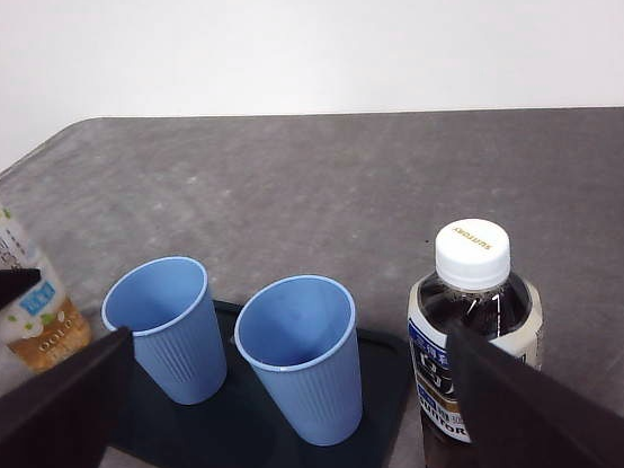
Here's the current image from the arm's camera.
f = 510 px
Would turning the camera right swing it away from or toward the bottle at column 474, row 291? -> toward
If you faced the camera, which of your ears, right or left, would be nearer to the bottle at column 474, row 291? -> left
